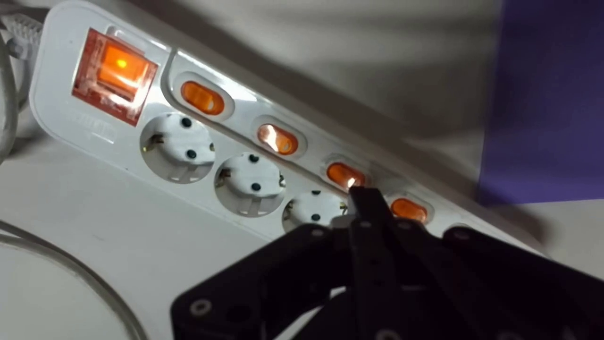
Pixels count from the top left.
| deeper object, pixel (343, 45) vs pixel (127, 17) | Pixel (343, 45) |
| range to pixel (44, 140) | 22.5 centimetres |
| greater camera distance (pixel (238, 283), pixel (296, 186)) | Pixel (296, 186) |
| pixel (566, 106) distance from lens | 20.4 centimetres |
